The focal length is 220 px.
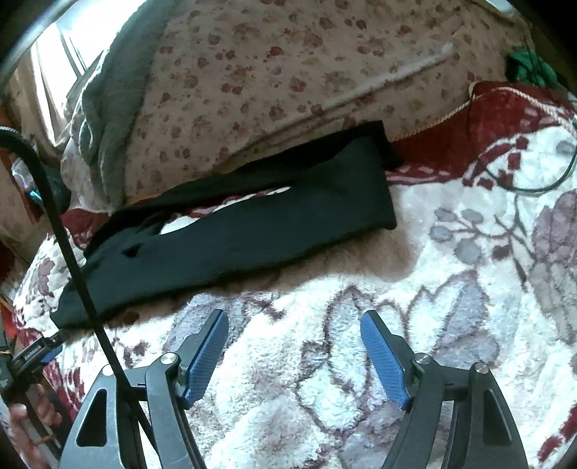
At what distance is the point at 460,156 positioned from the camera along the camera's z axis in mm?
216

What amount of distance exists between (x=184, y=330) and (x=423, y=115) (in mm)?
418

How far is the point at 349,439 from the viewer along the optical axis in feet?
0.28

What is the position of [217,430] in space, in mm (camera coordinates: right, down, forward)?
(-47, 111, 106)

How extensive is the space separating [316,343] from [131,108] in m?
0.62

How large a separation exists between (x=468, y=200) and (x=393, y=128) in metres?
0.18

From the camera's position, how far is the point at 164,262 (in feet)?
0.70

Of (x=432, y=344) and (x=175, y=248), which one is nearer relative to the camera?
(x=432, y=344)

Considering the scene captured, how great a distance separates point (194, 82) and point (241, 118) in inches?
6.39

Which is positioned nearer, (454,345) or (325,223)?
(454,345)

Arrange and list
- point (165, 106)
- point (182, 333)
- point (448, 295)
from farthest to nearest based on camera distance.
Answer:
point (165, 106), point (182, 333), point (448, 295)

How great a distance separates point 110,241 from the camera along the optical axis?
33.3 centimetres

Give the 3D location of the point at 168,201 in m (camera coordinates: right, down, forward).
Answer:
(-0.201, -0.092, 0.323)

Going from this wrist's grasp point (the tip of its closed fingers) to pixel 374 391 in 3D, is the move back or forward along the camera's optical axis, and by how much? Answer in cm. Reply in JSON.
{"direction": "back", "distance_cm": 3.0}

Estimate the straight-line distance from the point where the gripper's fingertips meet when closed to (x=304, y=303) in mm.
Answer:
22

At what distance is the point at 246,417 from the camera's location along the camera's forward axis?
0.11 metres

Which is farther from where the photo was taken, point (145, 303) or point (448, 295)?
point (145, 303)

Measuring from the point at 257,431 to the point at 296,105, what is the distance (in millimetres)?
398

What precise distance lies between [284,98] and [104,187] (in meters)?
0.49

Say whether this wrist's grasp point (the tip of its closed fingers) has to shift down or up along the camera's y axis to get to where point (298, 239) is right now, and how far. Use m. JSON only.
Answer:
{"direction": "up", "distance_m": 0.049}

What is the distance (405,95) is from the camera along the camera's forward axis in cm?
24.5

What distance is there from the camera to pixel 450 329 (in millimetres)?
105

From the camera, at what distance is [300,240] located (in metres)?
0.16

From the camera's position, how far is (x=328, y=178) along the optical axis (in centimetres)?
19.8

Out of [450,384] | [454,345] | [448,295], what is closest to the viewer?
[450,384]

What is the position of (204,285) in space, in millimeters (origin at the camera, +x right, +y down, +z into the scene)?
(-71, 24, 176)

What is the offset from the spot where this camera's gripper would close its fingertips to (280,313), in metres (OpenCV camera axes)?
(-0.007, 0.002, 0.019)
